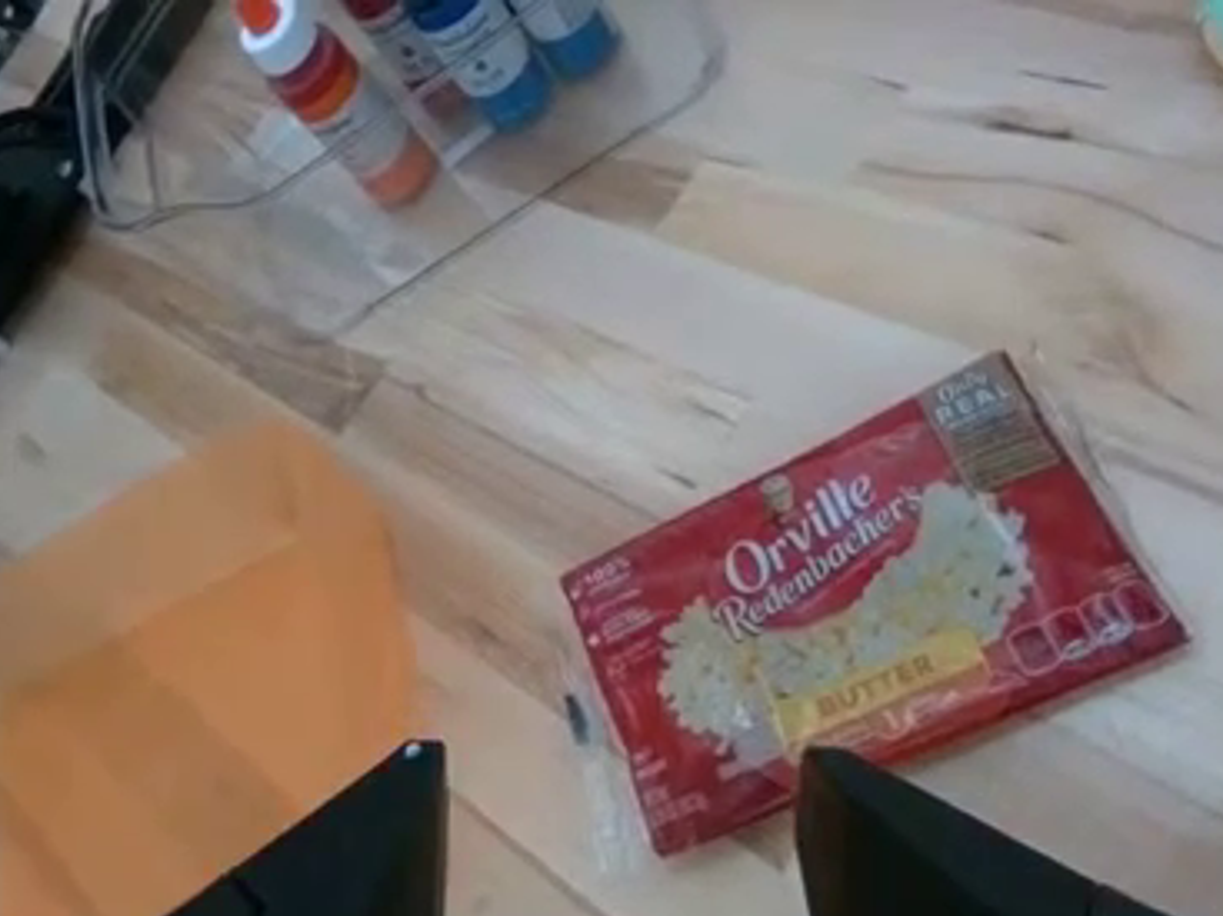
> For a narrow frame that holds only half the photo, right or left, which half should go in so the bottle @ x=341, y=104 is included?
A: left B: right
A
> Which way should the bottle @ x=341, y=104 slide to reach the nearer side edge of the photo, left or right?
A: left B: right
A
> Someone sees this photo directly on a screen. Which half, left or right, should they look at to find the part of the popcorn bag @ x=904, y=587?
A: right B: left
A
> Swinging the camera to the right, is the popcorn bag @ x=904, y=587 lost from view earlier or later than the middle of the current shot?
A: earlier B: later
B
